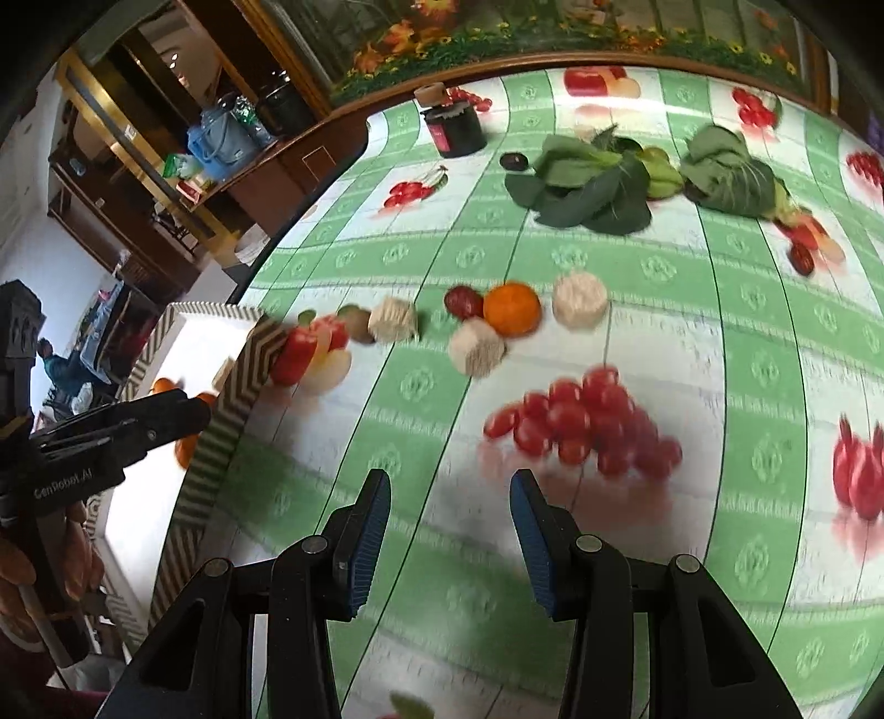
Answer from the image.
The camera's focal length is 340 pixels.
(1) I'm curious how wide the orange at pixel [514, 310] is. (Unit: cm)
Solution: That'd be about 3.0 cm.
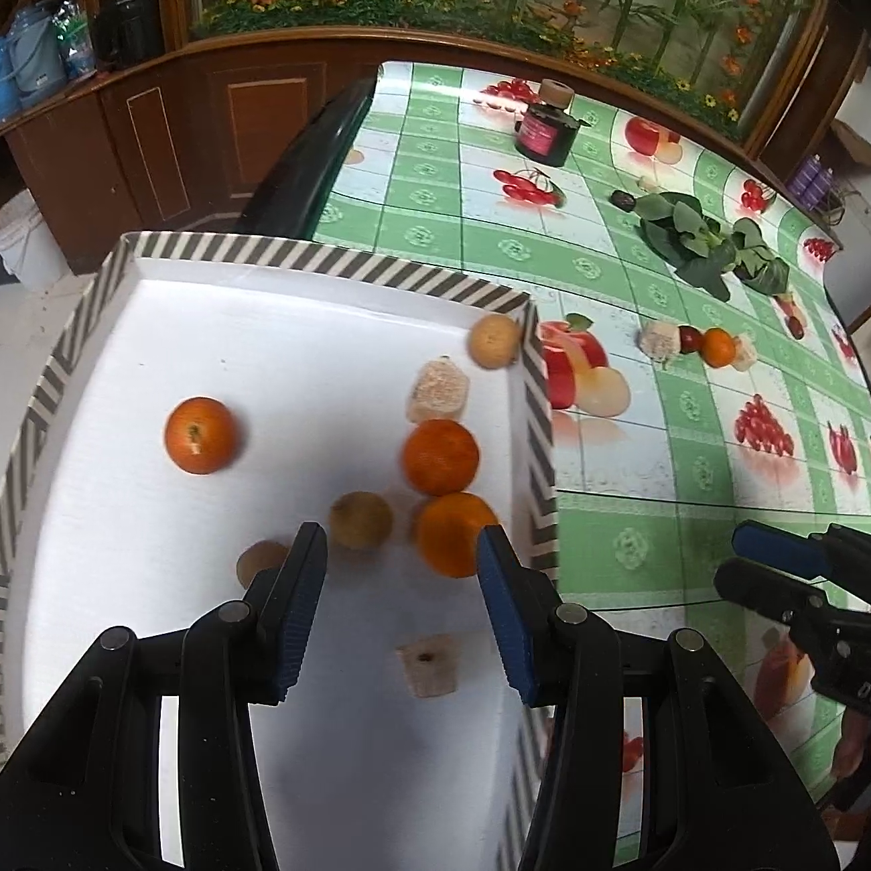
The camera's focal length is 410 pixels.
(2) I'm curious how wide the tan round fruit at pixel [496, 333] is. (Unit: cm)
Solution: That'd be about 2.7 cm.
